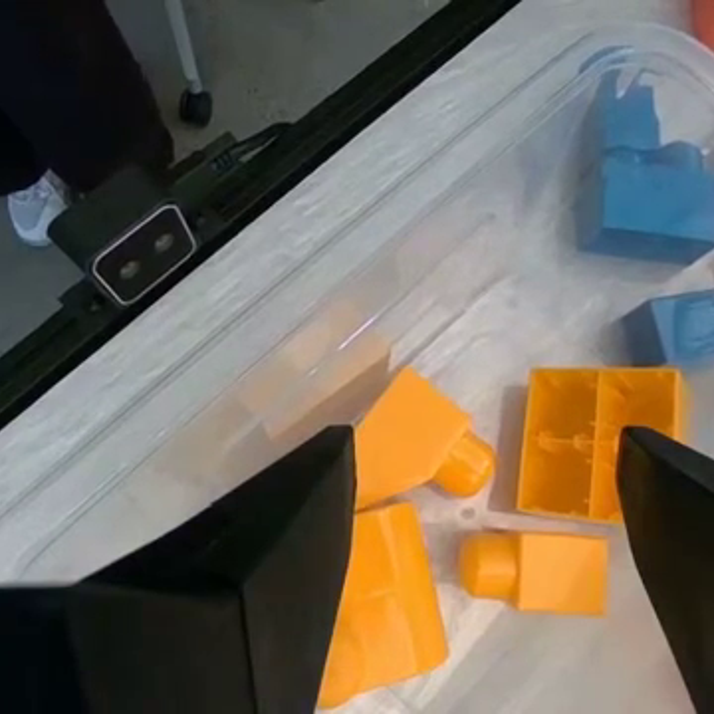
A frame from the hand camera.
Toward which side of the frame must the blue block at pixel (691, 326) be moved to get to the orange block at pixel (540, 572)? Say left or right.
left
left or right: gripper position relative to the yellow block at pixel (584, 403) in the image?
left
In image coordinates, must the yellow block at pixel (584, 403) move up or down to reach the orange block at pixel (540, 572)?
down
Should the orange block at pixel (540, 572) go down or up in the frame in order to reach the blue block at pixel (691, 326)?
up
